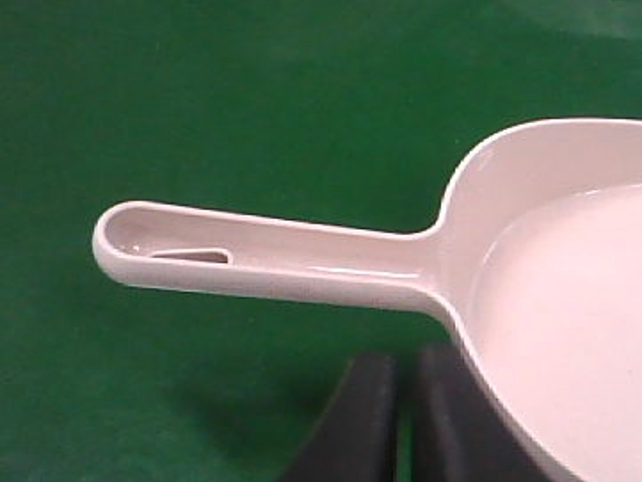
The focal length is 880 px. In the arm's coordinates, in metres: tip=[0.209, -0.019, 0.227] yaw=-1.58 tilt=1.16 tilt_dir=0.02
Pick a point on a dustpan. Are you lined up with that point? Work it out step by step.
Dustpan: pixel (641, 370)
Spot straight below the gripper: below the picture
Gap right in the picture ≈ 0.093 m
Gap up in the picture ≈ 0.138 m
Picture right, in the arm's axes = (cos(yaw), sin(yaw)) = (cos(-1.58), sin(-1.58)) = (-0.009, -1.000)
Picture up, in the arm's axes = (-sin(yaw), cos(yaw)) = (1.000, -0.009)
Move = gap right · picture right + gap up · picture up = 0.093 · (-0.009, -1.000) + 0.138 · (1.000, -0.009) = (0.137, -0.094) m
Target = tip + move = (0.209, -0.019) + (0.137, -0.094) = (0.346, -0.113) m
Distance to move = √(0.137² + (-0.094)²) = 0.166 m
Lined up (within 0.02 m)? 0.166 ≥ 0.02, so no
